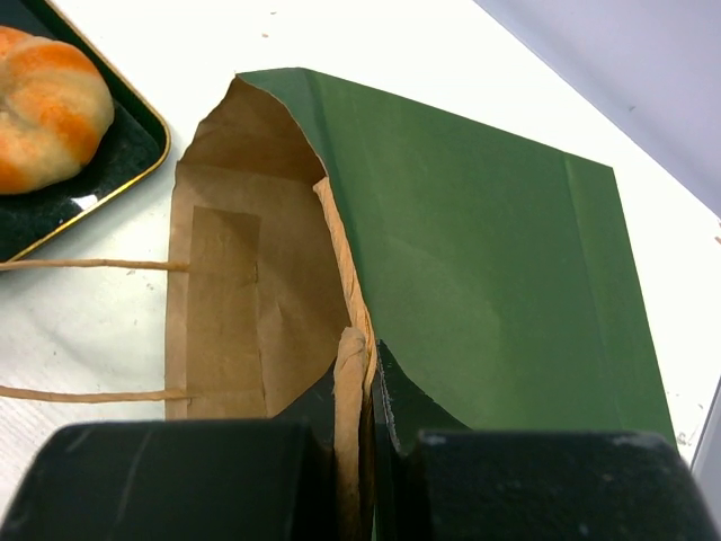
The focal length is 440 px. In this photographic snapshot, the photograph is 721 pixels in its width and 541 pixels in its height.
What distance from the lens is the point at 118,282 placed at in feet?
0.98

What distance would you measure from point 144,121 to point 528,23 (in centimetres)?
40.4

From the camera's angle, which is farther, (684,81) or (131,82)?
(684,81)

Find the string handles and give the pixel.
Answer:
(91, 264)

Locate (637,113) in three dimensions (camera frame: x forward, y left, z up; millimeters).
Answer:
(479, -293, 180)

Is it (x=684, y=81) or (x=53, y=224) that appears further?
(x=684, y=81)

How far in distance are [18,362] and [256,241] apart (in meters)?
0.17

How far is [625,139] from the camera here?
474 millimetres

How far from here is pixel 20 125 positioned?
268 mm

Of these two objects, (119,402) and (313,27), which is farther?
(313,27)

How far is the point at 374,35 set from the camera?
16.31 inches

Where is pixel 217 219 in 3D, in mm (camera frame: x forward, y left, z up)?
(283, 97, 37)

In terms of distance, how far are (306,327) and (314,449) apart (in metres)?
0.25

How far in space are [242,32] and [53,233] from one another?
226 mm

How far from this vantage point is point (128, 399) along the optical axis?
28.2cm

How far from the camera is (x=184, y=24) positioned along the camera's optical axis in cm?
36.3

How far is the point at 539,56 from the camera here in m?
0.47

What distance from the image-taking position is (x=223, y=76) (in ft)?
1.18
